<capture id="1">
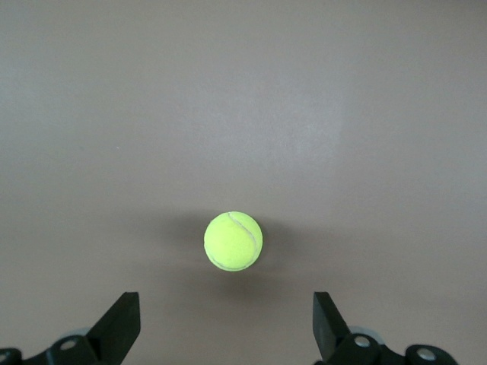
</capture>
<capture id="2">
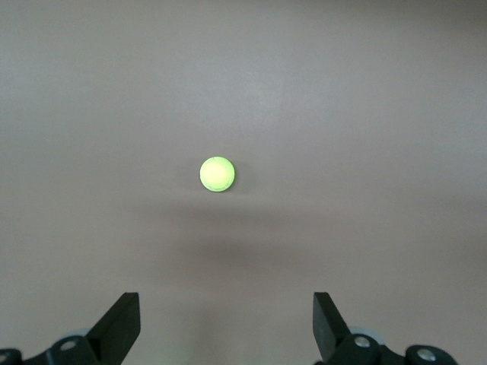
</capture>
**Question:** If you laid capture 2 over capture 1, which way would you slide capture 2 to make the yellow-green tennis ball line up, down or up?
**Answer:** down

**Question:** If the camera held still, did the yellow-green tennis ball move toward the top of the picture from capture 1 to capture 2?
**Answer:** yes

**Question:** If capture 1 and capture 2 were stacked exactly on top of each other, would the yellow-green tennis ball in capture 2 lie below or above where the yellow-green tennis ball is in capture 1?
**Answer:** above

